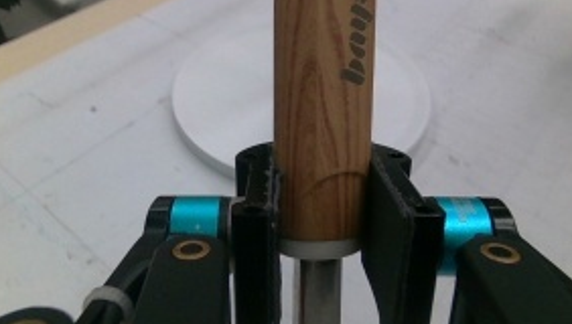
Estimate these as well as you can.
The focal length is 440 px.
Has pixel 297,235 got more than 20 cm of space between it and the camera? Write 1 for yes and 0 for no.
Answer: 0
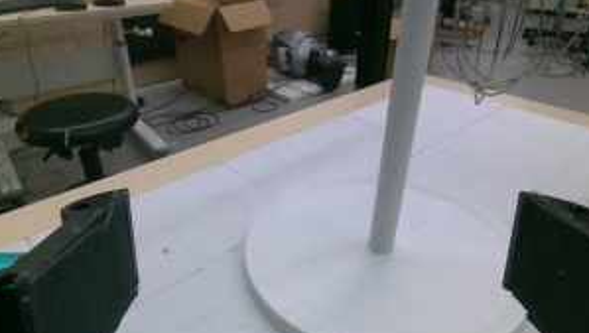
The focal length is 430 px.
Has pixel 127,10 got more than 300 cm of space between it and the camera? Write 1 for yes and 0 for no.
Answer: 0
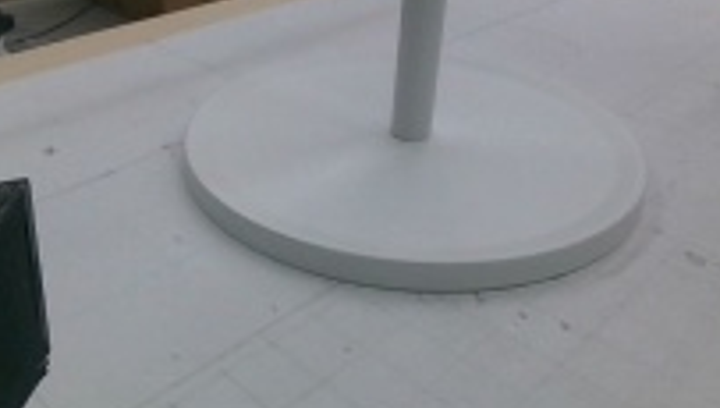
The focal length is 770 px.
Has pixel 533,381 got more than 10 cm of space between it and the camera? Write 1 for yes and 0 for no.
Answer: 1
